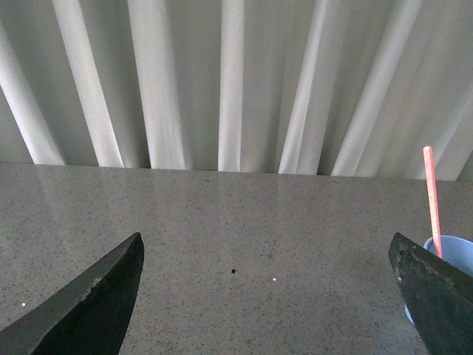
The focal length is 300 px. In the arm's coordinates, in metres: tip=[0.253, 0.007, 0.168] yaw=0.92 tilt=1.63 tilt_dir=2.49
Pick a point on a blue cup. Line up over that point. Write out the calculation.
Blue cup: pixel (457, 249)
Going straight down, the gripper lands: below the image
Gap right in the image ≈ 0.259 m
Gap up in the image ≈ 0.191 m
Image right, in the arm's axes = (cos(yaw), sin(yaw)) = (cos(0.92), sin(0.92)) = (0.606, 0.796)
Image up, in the arm's axes = (-sin(yaw), cos(yaw)) = (-0.796, 0.606)
Move = gap right · image right + gap up · image up = 0.259 · (0.606, 0.796) + 0.191 · (-0.796, 0.606) = (0.005, 0.322) m
Goal = tip + move = (0.253, 0.007) + (0.005, 0.322) = (0.258, 0.329) m
Distance to move = √(0.005² + 0.322²) = 0.322 m
Lined up before the move (within 0.02 m)? 0.322 ≥ 0.02, so no
